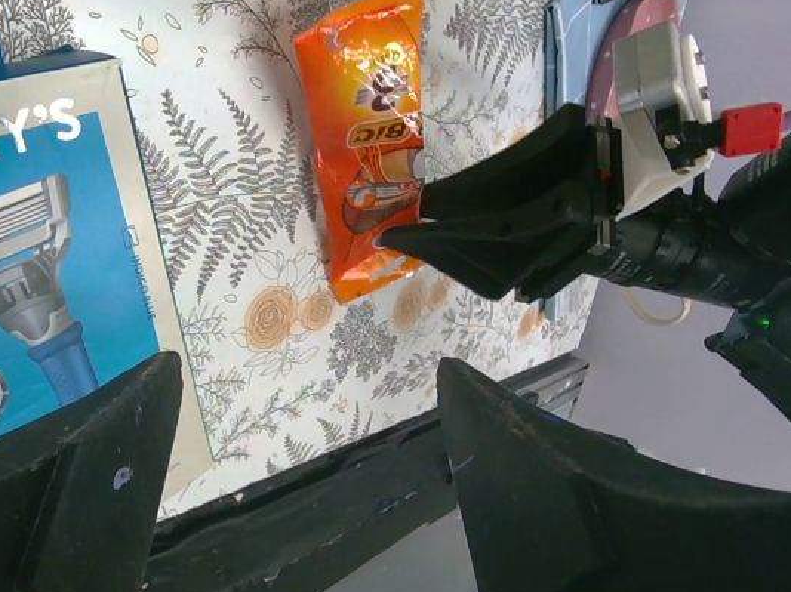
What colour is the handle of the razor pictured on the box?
Blue
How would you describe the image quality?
Fairly clear, but slightly grainy
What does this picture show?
A black robot gripper reaches toward a shiny packet on a table with a botanical-patterned covering, beside a box with a razor pictured on it.
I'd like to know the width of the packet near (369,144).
Approximately 5.7 cm.
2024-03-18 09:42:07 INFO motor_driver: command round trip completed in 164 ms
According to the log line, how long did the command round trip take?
The command round trip took 164 ms.
